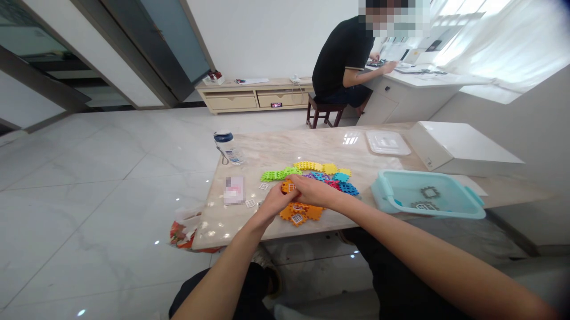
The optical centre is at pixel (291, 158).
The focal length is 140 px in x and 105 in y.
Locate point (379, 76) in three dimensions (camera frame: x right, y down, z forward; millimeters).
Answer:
(586, -726, 945)

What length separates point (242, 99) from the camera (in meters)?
1.708

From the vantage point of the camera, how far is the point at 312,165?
0.635m

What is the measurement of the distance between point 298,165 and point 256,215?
1.197 feet

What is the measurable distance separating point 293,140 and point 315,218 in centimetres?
52.6

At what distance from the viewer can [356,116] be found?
161.3 cm

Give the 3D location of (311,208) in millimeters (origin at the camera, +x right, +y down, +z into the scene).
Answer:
(68, 233, 483)

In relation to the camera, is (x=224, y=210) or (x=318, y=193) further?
(x=224, y=210)

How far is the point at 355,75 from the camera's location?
3.030 feet

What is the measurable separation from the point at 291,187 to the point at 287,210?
0.527 ft

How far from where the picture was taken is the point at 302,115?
192.5 cm

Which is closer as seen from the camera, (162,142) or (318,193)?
(318,193)

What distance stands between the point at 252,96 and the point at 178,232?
1.791m

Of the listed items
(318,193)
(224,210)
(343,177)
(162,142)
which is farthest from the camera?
(162,142)

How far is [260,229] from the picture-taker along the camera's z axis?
0.301 meters

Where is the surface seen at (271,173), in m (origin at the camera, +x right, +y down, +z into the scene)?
(-0.087, 0.088, 0.597)

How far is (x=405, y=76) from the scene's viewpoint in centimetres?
89.4

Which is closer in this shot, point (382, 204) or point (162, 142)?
point (382, 204)

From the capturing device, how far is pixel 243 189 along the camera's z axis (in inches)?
22.69

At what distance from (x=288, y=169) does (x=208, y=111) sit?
1.894m

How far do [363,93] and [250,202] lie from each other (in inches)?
58.67

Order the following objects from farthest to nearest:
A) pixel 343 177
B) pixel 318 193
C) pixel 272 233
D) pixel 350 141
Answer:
pixel 350 141
pixel 343 177
pixel 272 233
pixel 318 193

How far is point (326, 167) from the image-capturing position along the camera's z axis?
0.632m
